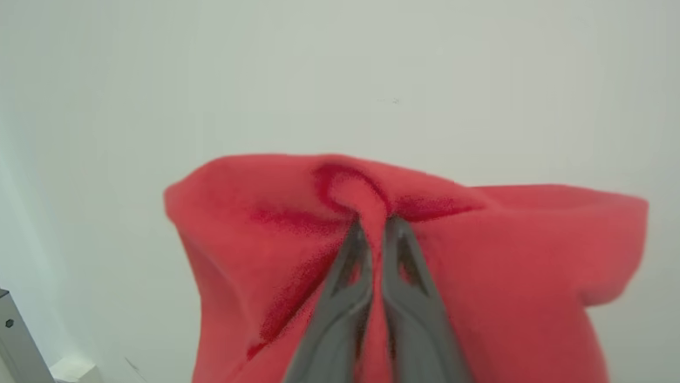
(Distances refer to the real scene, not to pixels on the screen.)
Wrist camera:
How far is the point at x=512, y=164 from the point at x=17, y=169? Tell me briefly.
71.8cm or so.
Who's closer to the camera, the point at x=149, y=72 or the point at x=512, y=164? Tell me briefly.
The point at x=512, y=164.
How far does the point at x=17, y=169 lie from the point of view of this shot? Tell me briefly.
The camera is 67.7cm from the point at x=17, y=169.
